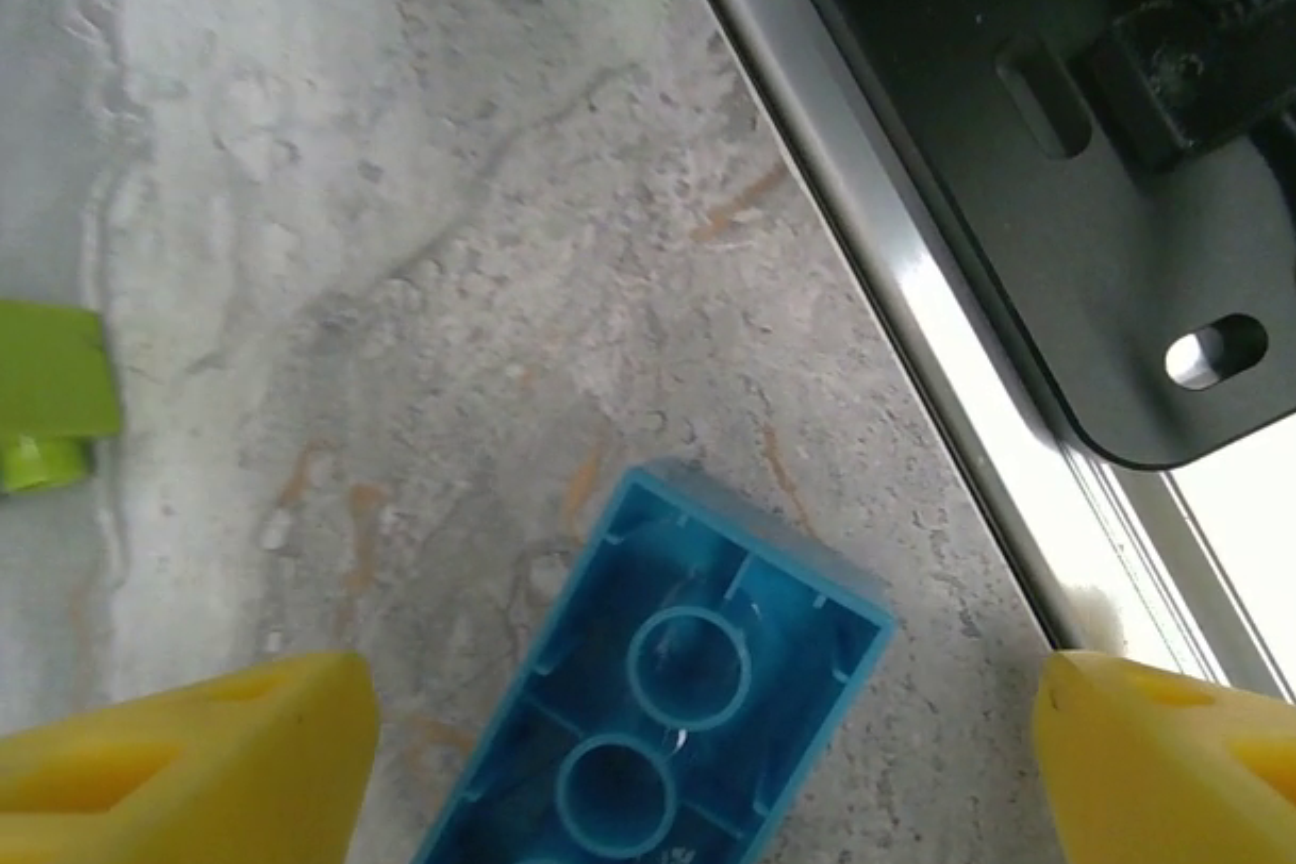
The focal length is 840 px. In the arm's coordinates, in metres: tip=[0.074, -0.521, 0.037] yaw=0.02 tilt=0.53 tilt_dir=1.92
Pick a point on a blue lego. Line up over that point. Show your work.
Blue lego: pixel (660, 726)
Going straight down, the gripper lands at: (703, 700)
Error right in the image ≈ -0.004 m
Error up in the image ≈ -0.003 m
Image right, in the arm's axes = (cos(yaw), sin(yaw)) = (cos(0.02), sin(0.02)) = (1.000, 0.020)
Image up, in the arm's axes = (-sin(yaw), cos(yaw)) = (-0.020, 1.000)
Move = error right × image right + error up × image up = -0.004 × (1.000, 0.020) + (-0.003) × (-0.020, 1.000) = (-0.004, -0.003) m
Goal = tip + move = (0.074, -0.521) + (-0.004, -0.003) = (0.070, -0.524) m
Distance to move = √((-0.004)² + (-0.003)²) = 0.005 m
Lined up before moving (within 0.02 m)? 0.005 < 0.02, so yes
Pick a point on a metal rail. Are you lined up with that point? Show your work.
Metal rail: pixel (937, 343)
Going straight down, the gripper lands at: (703, 700)
Error right in the image ≈ 0.027 m
Error up in the image ≈ 0.040 m
Image right, in the arm's axes = (cos(yaw), sin(yaw)) = (cos(0.02), sin(0.02)) = (1.000, 0.020)
Image up, in the arm's axes = (-sin(yaw), cos(yaw)) = (-0.020, 1.000)
Move = error right × image right + error up × image up = 0.027 × (1.000, 0.020) + 0.040 × (-0.020, 1.000) = (0.026, 0.041) m
Goal = tip + move = (0.074, -0.521) + (0.026, 0.041) = (0.100, -0.480) m
Distance to move = √(0.026² + 0.041²) = 0.049 m
Lined up (within 0.02 m)? 0.049 ≥ 0.02, so no
